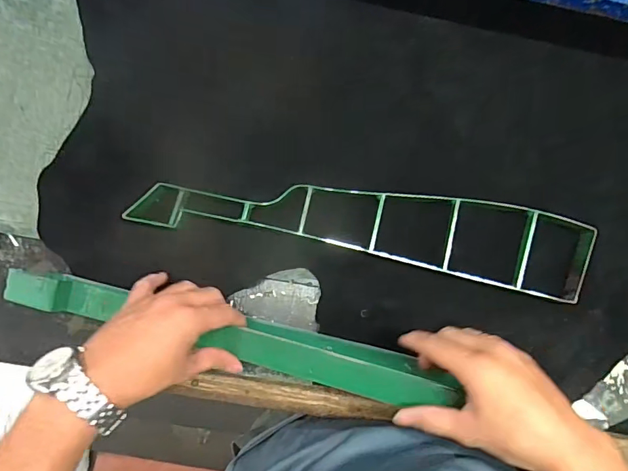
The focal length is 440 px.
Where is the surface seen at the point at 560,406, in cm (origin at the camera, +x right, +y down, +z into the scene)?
(19.3, 13.4, 32.4)

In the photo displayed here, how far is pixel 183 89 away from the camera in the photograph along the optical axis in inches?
19.99

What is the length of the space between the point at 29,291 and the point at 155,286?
0.13 meters

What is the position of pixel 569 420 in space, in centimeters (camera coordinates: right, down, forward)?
(19.7, 14.2, 31.7)

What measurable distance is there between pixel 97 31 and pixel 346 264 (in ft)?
1.26

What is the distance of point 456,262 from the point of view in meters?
0.47

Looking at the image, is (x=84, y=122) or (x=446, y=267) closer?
(x=446, y=267)

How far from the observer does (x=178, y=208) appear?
0.48m

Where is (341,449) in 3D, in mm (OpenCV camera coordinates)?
(24, 182, 366)

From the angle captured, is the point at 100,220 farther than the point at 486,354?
Yes

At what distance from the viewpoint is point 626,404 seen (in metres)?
0.49

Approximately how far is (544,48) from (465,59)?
9.8cm

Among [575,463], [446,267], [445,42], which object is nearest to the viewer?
[575,463]

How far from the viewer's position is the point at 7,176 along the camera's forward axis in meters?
0.51

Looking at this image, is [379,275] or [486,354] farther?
[379,275]

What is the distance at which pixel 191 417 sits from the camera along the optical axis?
53.46 inches

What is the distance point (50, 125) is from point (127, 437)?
110.4 centimetres

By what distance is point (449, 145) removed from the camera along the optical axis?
533mm

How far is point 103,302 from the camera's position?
484 millimetres

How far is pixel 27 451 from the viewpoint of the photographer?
0.32 m

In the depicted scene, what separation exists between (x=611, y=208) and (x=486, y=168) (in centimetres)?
15.9

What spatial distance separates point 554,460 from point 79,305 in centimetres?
46.6

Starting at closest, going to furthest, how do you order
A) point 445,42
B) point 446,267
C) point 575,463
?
point 575,463 → point 446,267 → point 445,42
